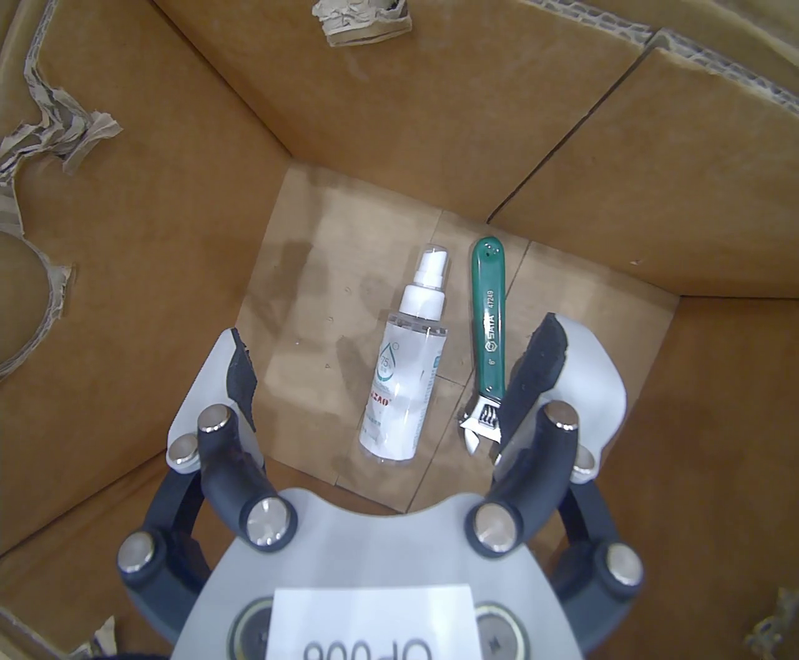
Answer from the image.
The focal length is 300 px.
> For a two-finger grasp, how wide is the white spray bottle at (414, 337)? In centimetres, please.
Somewhere near 4cm.
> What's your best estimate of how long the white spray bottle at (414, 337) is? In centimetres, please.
Around 13cm, longest side.
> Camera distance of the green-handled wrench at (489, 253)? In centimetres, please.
The camera is 19cm from the green-handled wrench at (489, 253).
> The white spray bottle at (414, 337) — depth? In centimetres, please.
Depth: 18cm.
